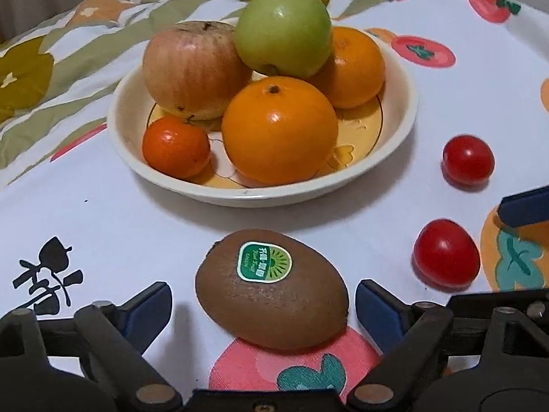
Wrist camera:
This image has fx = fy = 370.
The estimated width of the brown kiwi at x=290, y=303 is 46 millimeters.
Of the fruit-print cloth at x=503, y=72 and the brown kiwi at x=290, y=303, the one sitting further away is the fruit-print cloth.
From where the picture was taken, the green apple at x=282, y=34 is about 179 millimeters away.
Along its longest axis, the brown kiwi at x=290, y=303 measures 66 millimeters.
